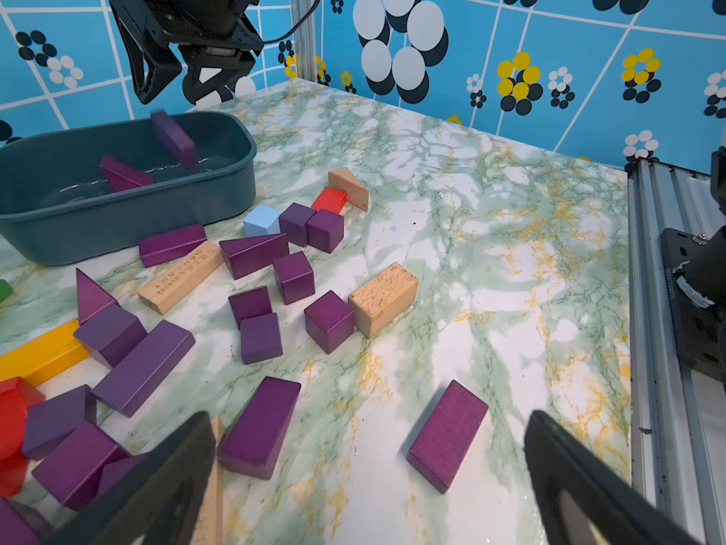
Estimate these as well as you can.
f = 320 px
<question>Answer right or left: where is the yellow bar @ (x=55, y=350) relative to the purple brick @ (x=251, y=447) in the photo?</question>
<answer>left</answer>
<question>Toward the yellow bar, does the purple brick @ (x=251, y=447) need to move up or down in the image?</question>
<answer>up</answer>
